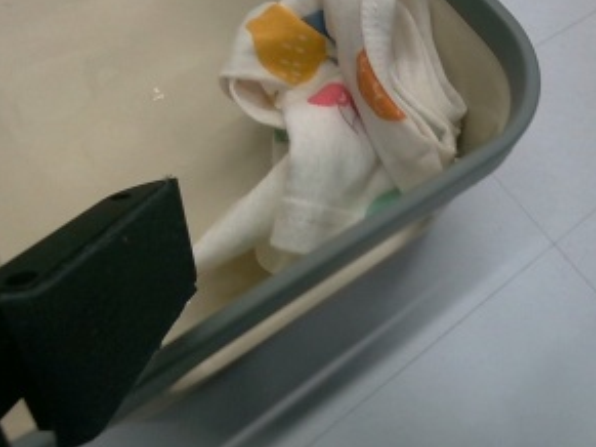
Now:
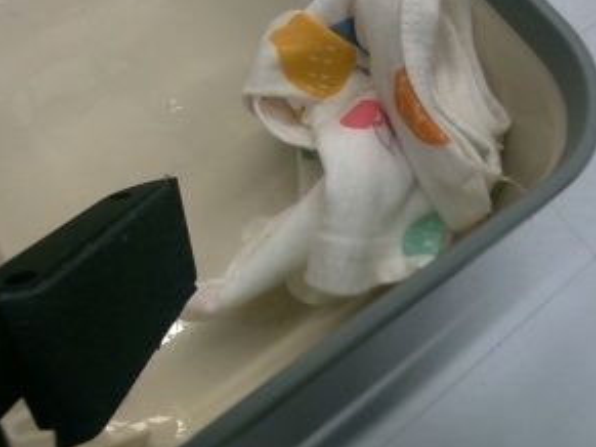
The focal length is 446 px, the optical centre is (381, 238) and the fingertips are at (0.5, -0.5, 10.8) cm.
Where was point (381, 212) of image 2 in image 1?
[344, 183]
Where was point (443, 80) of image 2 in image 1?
[404, 68]
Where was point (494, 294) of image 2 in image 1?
[455, 275]
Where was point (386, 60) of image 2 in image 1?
[349, 44]
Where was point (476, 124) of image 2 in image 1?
[433, 107]
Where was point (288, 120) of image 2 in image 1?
[262, 104]
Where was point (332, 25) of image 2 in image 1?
[304, 17]
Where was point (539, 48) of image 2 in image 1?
[487, 38]
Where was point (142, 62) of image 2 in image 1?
[128, 54]
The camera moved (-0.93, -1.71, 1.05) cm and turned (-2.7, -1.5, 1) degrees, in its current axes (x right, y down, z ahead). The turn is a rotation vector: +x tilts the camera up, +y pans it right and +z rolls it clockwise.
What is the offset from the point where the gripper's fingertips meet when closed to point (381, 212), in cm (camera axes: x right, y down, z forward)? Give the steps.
In image 1: (344, 183)
Lens distortion: small
Without the rotation = (344, 183) rotated by (2.7, 1.5, -1) degrees = (354, 162)
Disparity in y = 162 − 212 = -50 px
Pixels from centre = 162 − 238 = -76 px
Depth = (focal length × move down − pixels from centre × move ahead) ÷ disparity = (446 × (-1.71) − (-76) × 1.05) ÷ (-50) = (-762.66 − (-79.8)) ÷ (-50) = -682.86 ÷ (-50) = 13.7 cm
Right of the camera = (x − centre x) × depth ÷ focal length = (381 − 381) × 13.7 ÷ 446 = 0.0 cm
Down from the camera = (y − centre y) × depth ÷ focal length = (212 − 238) × 13.7 ÷ 446 = -0.8 cm
From the fingertips = (right, down, depth) − fingertips = (0.0, -0.8, 13.7) − (0.5, -0.5, 10.8) = (-0.5, -0.3, 2.9) cm
If I closed now, would that point be between the fingertips? no
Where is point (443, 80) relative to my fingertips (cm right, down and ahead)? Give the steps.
In image 1: (404, 68)
Lens distortion: small
Without the rotation = (404, 68) rotated by (2.7, 1.5, -1) degrees = (413, 43)
Disparity in y = 43 − 80 = -37 px
Pixels from centre = 43 − 238 = -195 px
Depth = (focal length × move down − pixels from centre × move ahead) ÷ disparity = (446 × (-1.71) − (-195) × 1.05) ÷ (-37) = (-762.66 − (-204.75)) ÷ (-37) = -557.91 ÷ (-37) = 15.1 cm
Right of the camera = (x − centre x) × depth ÷ focal length = (443 − 381) × 15.1 ÷ 446 = 2.1 cm
Down from the camera = (y − centre y) × depth ÷ focal length = (80 − 238) × 15.1 ÷ 446 = -5.3 cm
From the fingertips = (right, down, depth) − fingertips = (2.1, -5.3, 15.1) − (0.5, -0.5, 10.8) = (1.6, -4.8, 4.3) cm
If I closed now, would that point be between the fingertips? no
